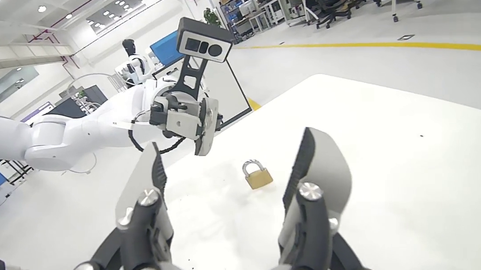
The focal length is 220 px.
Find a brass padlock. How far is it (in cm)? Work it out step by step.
Location: (260, 178)
Endpoints: (246, 179), (265, 168)
Size in pixels = sqrt((265 - 246)^2 + (179 - 168)^2) = 22 px
Actual size: about 4.0 cm
Distance = focal length * actual size / size in pixels = 220 * 4.0 / 22 = 40.0 cm
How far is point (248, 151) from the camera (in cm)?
52.3
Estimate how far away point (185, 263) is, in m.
0.365
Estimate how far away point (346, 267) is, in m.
0.068
